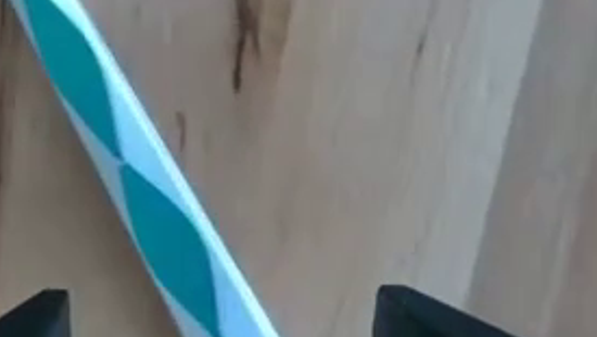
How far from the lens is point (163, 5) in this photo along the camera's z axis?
4.92 inches

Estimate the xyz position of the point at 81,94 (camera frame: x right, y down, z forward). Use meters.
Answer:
(-0.037, -0.013, 0.116)

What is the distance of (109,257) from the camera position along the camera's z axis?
0.128 metres

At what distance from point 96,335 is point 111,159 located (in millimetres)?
36

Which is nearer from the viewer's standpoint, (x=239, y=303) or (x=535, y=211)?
(x=239, y=303)

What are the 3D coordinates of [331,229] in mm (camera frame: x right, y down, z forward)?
(5, 12, 137)

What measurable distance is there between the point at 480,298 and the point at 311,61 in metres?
0.057

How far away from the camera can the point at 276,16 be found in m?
0.130

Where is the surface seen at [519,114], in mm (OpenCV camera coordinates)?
(40, -10, 142)

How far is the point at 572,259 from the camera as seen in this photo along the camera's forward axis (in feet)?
0.484

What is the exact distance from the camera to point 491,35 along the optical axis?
139mm

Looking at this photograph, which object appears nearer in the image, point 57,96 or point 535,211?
point 57,96

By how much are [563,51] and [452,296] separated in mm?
50

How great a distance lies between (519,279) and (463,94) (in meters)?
0.038

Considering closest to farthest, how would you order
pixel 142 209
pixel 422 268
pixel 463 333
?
pixel 463 333 < pixel 142 209 < pixel 422 268

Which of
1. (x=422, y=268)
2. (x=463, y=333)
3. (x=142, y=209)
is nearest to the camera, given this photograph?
(x=463, y=333)

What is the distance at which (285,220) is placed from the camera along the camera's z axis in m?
0.134

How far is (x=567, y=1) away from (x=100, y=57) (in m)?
0.086

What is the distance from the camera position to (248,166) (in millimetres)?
132

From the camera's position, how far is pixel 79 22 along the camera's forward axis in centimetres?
11.6

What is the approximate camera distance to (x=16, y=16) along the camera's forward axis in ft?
0.392

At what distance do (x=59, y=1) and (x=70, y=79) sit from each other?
13 millimetres
